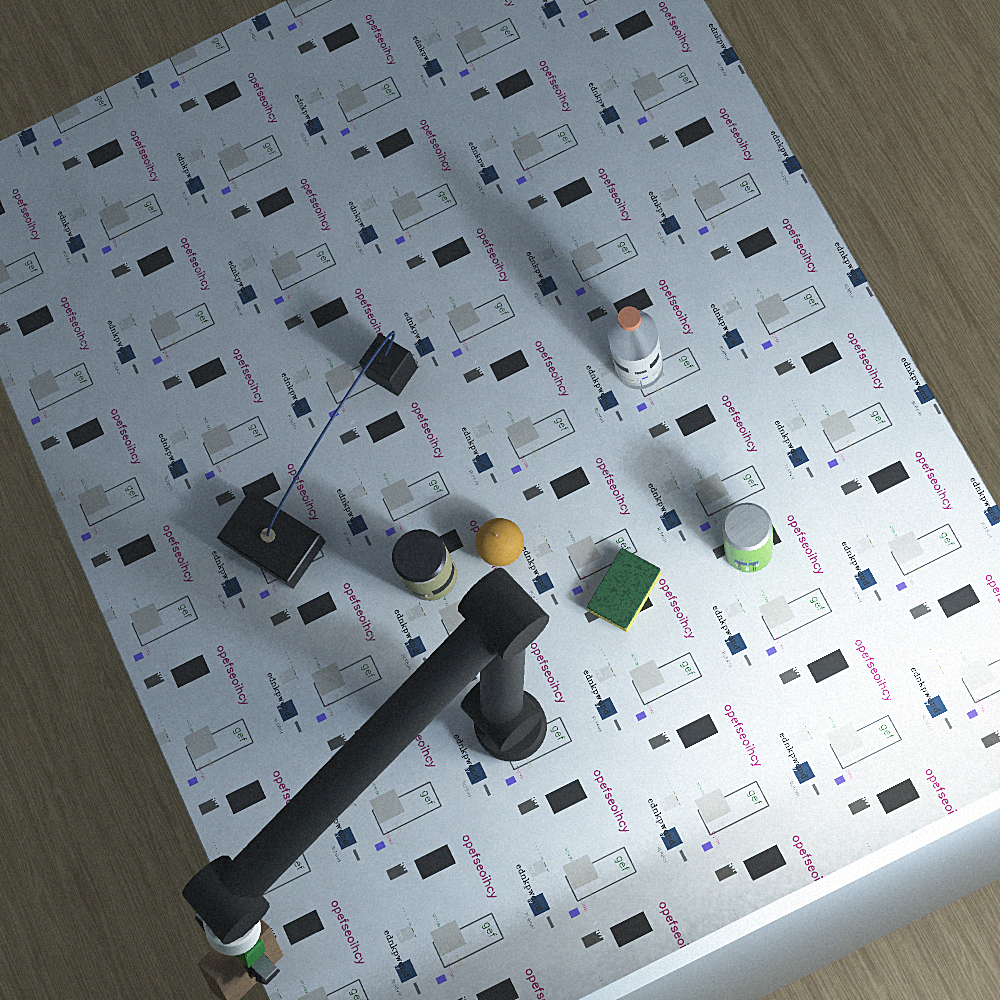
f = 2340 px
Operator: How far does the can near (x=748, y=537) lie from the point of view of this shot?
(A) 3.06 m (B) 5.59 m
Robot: (A) 3.06 m
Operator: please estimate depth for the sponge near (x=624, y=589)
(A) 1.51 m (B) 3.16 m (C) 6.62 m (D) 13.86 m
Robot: (B) 3.16 m
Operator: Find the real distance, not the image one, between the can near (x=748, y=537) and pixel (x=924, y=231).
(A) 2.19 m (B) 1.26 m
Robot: (B) 1.26 m
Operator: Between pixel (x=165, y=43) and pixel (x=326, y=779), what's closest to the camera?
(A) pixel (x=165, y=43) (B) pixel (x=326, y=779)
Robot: (B) pixel (x=326, y=779)
